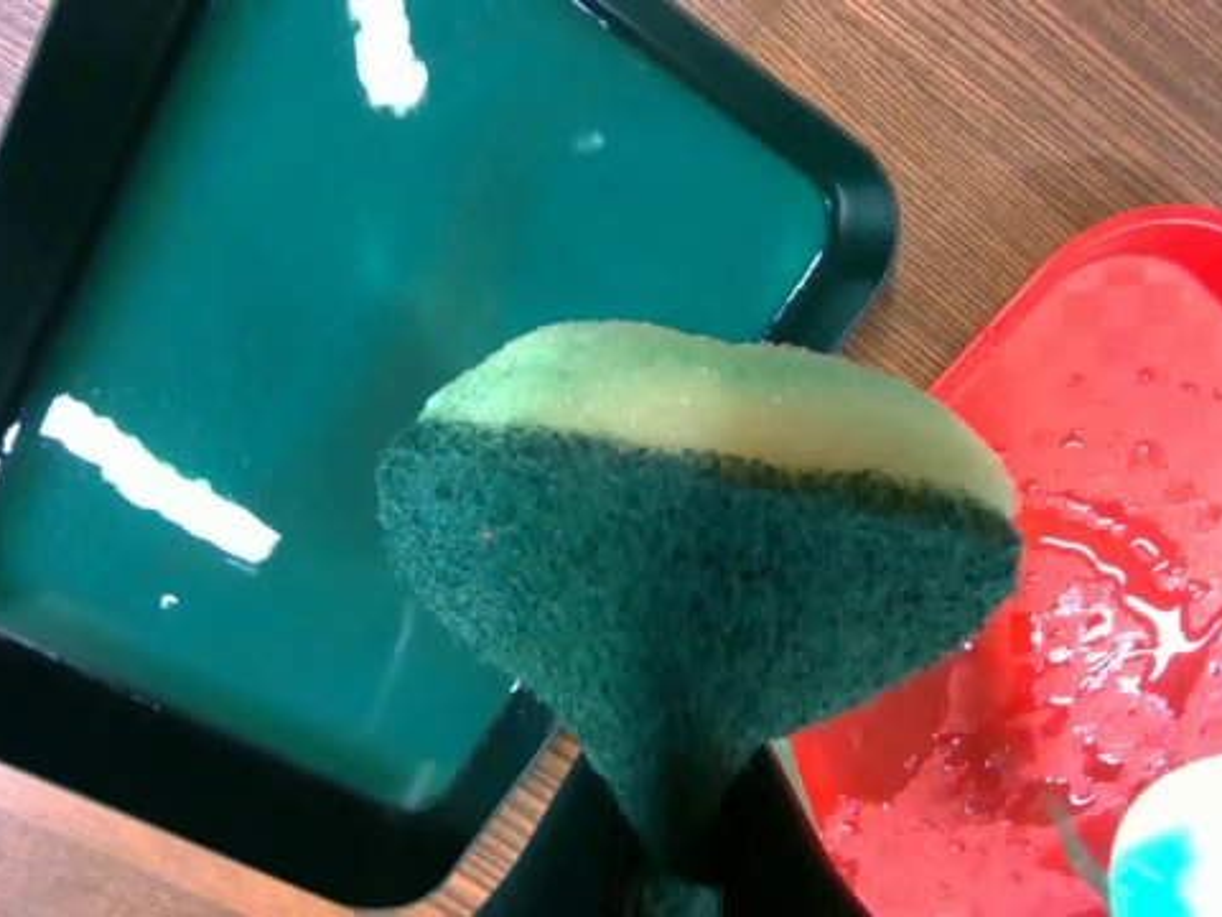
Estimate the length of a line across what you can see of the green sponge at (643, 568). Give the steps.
Physical size ≈ 4.4 cm
Edge pixels: (523, 678), (863, 370)
Apparent size = √((863 − 523)² + (678 − 370)²) = 459 px
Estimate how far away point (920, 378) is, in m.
0.257
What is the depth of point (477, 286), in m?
0.236
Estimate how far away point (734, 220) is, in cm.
23.4
